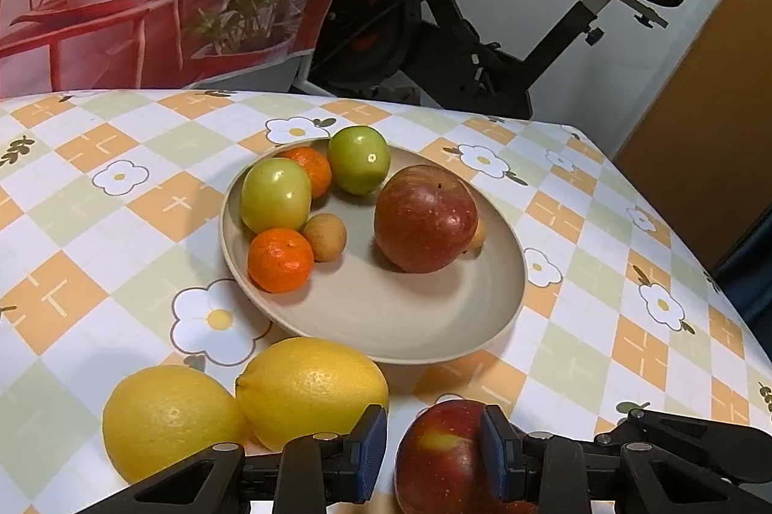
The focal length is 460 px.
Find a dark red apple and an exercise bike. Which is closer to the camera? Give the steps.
Dark red apple: pixel (424, 223), depth ≈ 25.0 cm
Exercise bike: pixel (373, 35), depth ≈ 113.7 cm
Depths: 25.0 < 113.7
Closer: dark red apple
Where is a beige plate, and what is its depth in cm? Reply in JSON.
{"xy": [356, 300], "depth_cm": 26.2}
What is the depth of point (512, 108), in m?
1.136
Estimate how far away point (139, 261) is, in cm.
22.5
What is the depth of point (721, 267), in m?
0.817
